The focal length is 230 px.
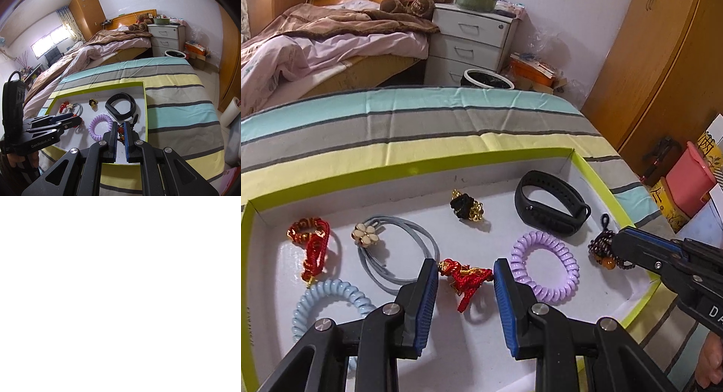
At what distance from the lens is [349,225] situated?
0.136 meters

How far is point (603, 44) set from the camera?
1.121 m

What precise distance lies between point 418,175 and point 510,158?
76 millimetres

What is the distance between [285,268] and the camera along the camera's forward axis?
0.338ft

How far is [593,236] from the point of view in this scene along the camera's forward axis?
7.44 inches

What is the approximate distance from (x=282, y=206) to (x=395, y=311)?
114mm

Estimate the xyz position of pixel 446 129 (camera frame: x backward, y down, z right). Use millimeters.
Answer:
(-232, -70, -37)

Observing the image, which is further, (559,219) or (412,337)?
(559,219)

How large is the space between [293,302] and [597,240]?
0.742 feet

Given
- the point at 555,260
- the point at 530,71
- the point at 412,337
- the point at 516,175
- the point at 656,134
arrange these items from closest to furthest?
the point at 412,337 < the point at 555,260 < the point at 516,175 < the point at 656,134 < the point at 530,71

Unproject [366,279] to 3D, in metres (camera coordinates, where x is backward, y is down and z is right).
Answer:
(-0.118, 0.050, -0.069)

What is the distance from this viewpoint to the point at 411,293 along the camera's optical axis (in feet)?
0.285

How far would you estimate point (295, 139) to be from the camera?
173mm

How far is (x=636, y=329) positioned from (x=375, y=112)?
1.101 feet

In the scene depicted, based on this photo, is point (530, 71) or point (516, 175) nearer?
point (516, 175)

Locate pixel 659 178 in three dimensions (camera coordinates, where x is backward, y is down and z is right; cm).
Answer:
(-78.7, -8.5, 78.0)

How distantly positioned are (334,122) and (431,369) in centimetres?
24.1

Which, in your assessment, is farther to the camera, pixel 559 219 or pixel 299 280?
pixel 559 219

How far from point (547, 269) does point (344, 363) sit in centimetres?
13.9

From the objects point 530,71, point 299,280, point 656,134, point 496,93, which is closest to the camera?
point 299,280

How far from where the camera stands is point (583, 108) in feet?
4.757

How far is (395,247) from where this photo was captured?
13.7cm

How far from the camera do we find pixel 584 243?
18.0 cm
